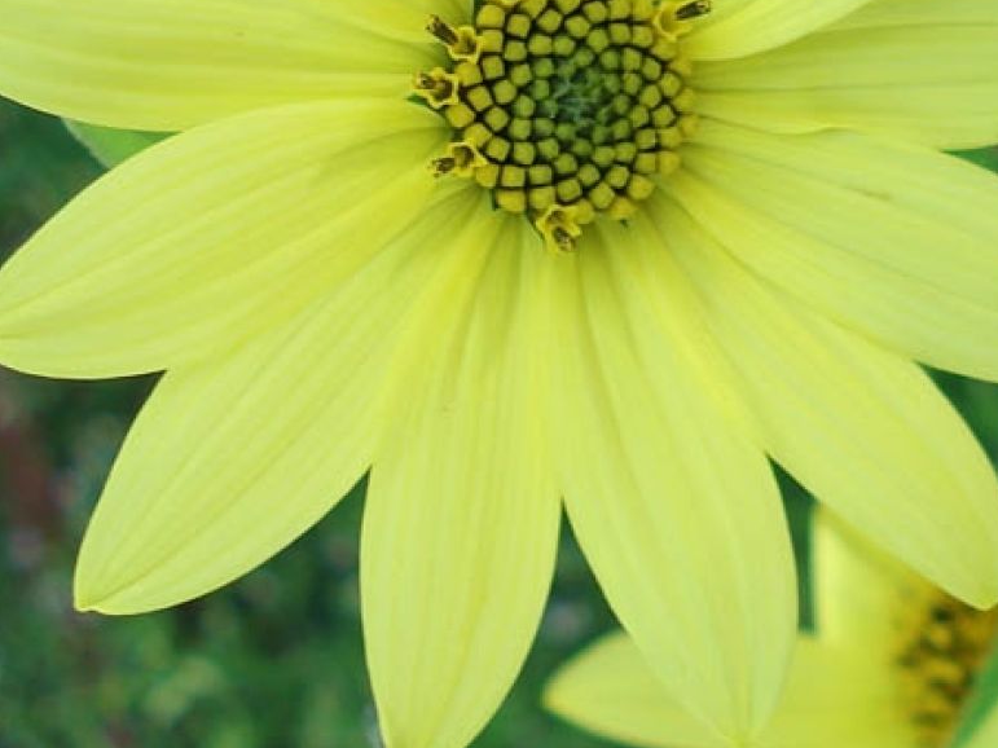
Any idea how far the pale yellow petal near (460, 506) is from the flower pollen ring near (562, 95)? Approximately 26mm
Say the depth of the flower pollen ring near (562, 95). Approximately 171mm
